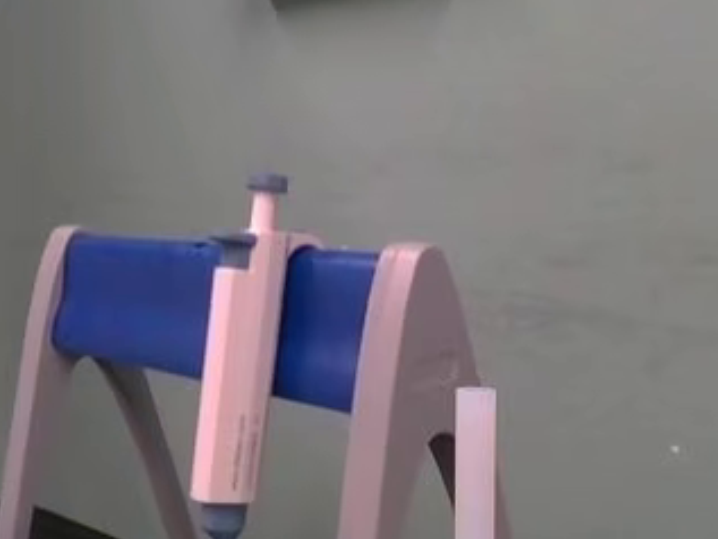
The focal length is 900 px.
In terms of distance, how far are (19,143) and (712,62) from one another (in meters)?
0.948

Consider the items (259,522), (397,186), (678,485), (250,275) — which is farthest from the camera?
(259,522)

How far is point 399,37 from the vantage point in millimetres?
820

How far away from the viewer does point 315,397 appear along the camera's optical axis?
391 mm

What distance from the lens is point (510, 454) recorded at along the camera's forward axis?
0.807m

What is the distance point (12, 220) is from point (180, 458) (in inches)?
18.17

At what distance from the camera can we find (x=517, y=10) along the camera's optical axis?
2.424 feet

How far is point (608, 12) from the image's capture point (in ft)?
2.262

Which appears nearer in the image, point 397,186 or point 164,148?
point 397,186

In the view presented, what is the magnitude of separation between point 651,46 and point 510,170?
0.516ft

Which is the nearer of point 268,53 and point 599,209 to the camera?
point 599,209

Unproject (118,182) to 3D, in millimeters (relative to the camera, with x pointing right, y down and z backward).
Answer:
(-295, -108, -1123)

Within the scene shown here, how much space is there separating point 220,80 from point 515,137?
1.216ft

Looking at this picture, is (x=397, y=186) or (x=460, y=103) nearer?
(x=460, y=103)

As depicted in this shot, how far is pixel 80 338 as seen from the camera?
52.6 centimetres

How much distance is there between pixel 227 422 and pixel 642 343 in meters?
0.431

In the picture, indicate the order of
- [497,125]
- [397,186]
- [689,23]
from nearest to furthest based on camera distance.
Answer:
[689,23], [497,125], [397,186]

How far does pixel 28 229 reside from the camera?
127.0 cm

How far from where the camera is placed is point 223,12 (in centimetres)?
96.2

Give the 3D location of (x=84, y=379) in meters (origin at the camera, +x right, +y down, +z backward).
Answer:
(-0.372, 0.150, -1.236)

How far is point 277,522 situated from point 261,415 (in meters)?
0.654

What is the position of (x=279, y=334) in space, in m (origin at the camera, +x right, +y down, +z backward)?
(-0.035, 0.029, -0.408)

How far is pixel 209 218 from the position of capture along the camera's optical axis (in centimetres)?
102.4
